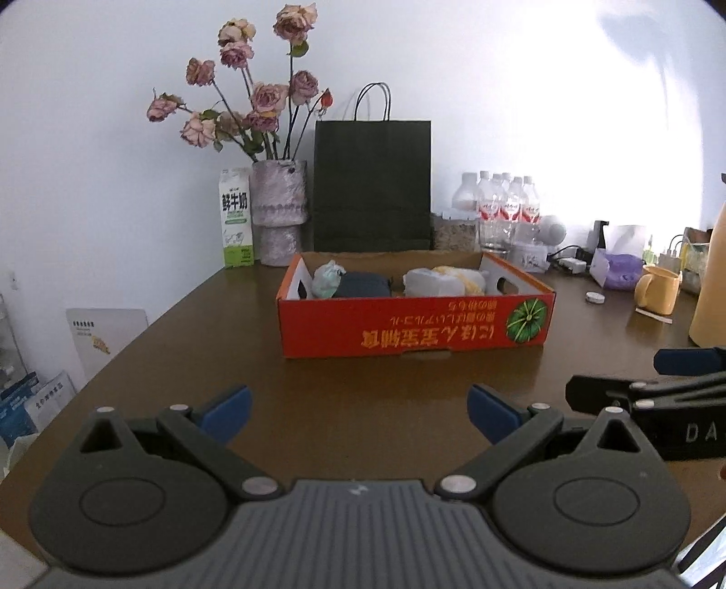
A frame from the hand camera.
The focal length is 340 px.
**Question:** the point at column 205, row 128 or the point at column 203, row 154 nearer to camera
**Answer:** The point at column 205, row 128

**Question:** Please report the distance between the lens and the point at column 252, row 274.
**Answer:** 0.694m

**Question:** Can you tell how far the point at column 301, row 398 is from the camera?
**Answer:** 0.306m

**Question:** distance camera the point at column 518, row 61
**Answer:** 0.657m

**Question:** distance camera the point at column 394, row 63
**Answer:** 0.678m

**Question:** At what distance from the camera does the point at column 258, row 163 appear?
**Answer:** 0.667m

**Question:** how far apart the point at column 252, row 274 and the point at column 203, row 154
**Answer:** 0.383m

